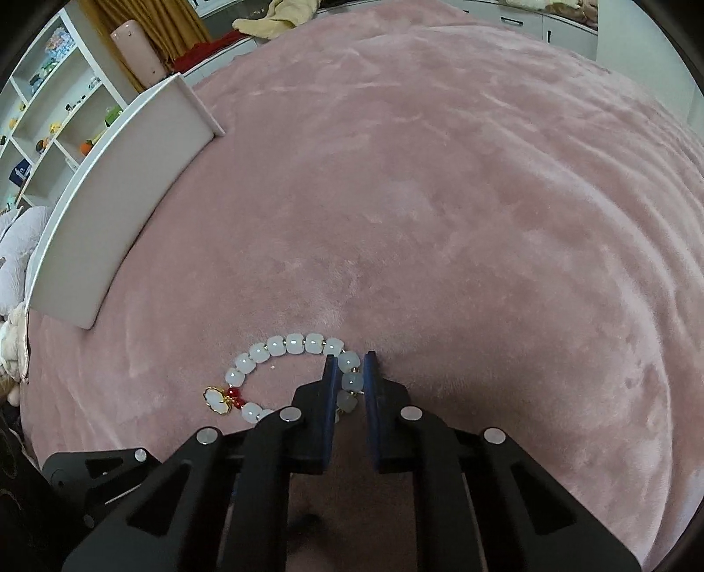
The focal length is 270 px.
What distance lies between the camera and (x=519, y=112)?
0.506 ft

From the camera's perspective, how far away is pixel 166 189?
0.762 feet

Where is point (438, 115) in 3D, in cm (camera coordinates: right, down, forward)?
(6.7, -13.7, 16.9)

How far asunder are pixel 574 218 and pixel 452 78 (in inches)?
7.61

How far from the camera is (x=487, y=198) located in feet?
0.42

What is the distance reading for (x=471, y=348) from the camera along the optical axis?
101 mm

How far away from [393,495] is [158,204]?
0.33 m

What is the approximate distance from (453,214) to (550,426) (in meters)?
0.11

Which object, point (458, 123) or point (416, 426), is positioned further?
point (458, 123)

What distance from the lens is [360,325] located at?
12.2cm

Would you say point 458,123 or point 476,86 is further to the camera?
point 476,86

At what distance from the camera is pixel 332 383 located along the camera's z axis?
9.7cm

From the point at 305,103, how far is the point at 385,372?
0.26 metres

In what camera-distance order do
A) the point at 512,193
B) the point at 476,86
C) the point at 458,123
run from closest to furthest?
the point at 512,193, the point at 458,123, the point at 476,86

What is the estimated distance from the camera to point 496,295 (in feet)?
0.35

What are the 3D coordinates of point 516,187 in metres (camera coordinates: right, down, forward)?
(0.094, -0.060, 0.125)

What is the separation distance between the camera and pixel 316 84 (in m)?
0.23

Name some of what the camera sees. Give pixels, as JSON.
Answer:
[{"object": "pink cylinder", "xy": [133, 50]}, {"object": "bracelet", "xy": [281, 347]}]
